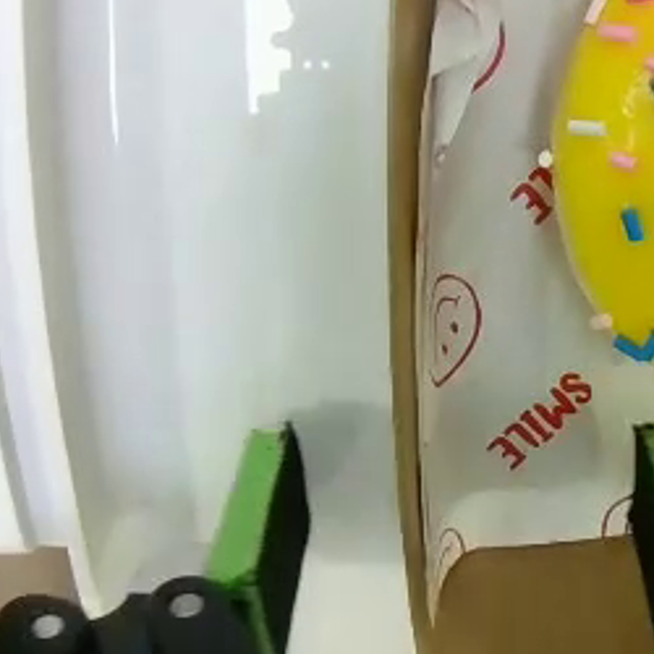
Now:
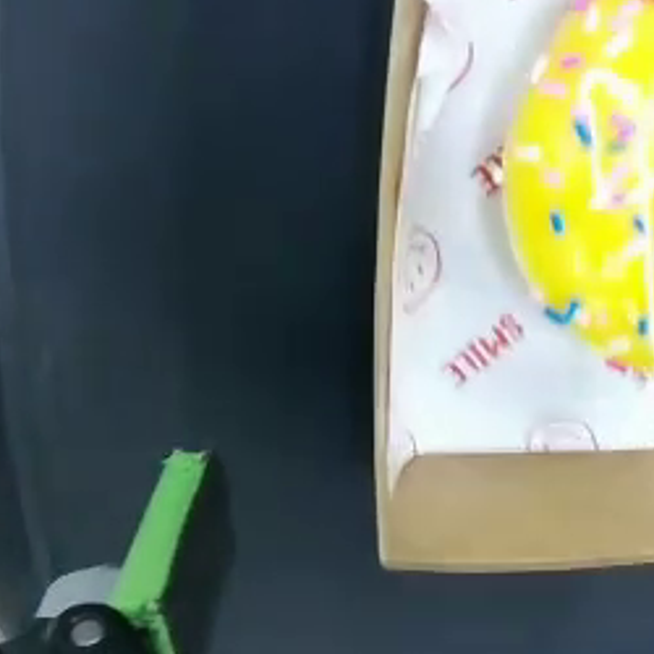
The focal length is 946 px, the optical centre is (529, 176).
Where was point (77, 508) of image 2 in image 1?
out of view
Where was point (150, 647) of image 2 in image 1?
on the gripper
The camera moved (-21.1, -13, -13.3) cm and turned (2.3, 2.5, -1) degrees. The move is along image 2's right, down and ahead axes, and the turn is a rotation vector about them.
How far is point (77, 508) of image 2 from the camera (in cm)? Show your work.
Match in image 1: out of view, so can't triangulate
Depth ≈ 19.5 cm
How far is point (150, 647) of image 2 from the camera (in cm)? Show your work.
Match in image 1: it moves with the camera, so can't triangulate
Depth ≈ 8.8 cm
